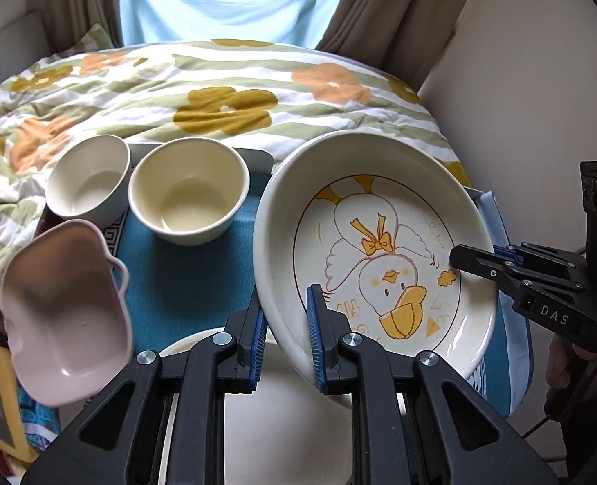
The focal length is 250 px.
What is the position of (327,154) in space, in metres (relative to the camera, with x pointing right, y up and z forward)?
(0.018, 0.052, 0.143)

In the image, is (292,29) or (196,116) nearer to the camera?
(196,116)

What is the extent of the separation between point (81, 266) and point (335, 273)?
0.24 m

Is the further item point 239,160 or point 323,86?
point 323,86

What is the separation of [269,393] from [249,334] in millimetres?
138

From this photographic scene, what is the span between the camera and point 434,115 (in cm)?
102.1

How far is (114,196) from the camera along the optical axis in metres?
0.19

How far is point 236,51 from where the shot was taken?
739 millimetres

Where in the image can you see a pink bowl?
[64, 317]

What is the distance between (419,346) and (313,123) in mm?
638

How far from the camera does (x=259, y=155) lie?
27.8 cm

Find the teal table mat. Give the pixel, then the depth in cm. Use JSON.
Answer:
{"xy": [182, 280], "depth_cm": 22.5}

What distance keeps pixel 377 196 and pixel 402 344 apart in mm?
98

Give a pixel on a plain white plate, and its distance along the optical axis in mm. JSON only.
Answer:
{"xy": [281, 436], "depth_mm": 170}

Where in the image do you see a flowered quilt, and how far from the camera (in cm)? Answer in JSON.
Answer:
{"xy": [207, 96], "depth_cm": 59.6}

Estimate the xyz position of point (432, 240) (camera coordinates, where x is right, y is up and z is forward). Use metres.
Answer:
(0.097, 0.001, 0.165)

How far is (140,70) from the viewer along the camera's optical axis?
58.3 centimetres

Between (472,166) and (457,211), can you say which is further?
(472,166)

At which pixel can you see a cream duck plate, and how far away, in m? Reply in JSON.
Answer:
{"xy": [375, 260], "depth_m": 0.151}

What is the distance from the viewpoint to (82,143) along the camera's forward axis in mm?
197

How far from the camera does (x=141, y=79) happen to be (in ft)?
1.92

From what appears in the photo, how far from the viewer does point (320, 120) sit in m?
0.66
